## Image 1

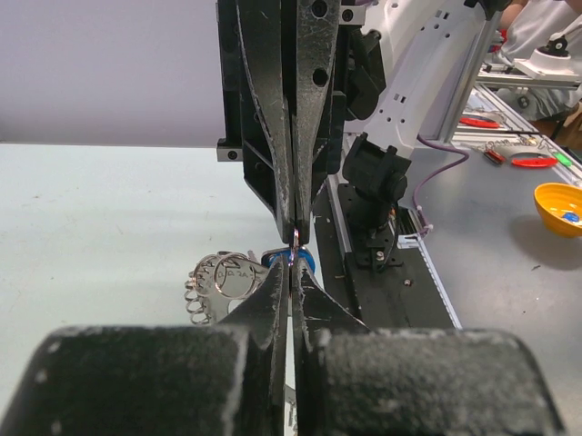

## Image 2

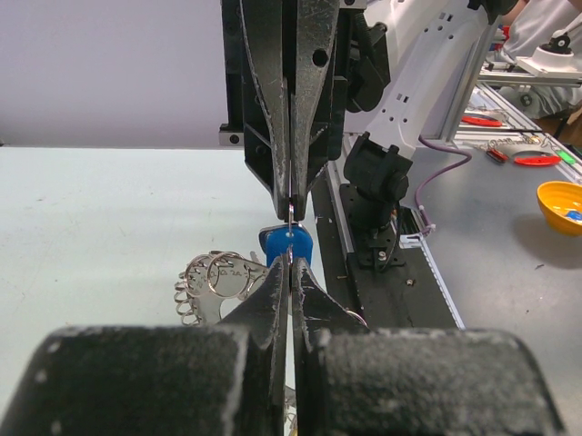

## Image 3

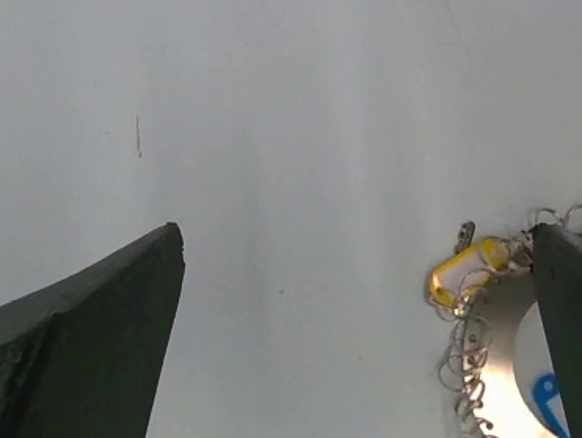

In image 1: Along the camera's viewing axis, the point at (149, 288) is 470mm out.
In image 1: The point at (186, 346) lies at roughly 34mm from the camera.
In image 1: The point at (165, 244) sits 534mm from the camera.
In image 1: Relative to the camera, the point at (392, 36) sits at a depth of 329mm.
